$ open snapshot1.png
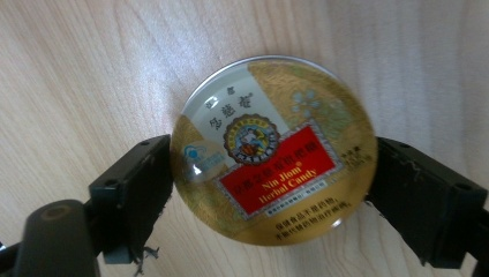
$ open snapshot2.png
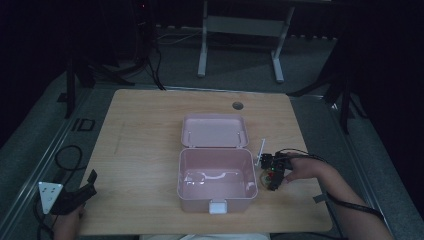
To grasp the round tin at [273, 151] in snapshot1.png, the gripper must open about 63 mm.
